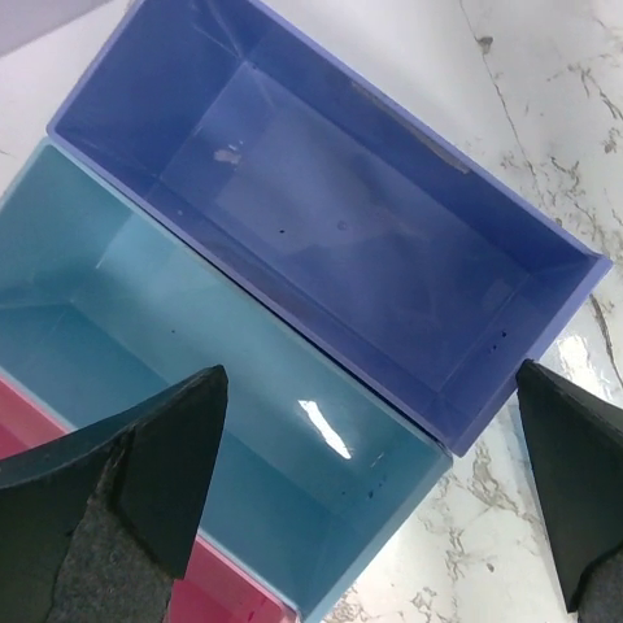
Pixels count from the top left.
If you stood in front of the camera, facing it, which way, left or right, would you turn your head to look straight at the light blue bin located at (78, 295)?
Right
The light blue bin located at (78, 295) would end up on which side, left or right, if the picture were turned through 360°?
Left
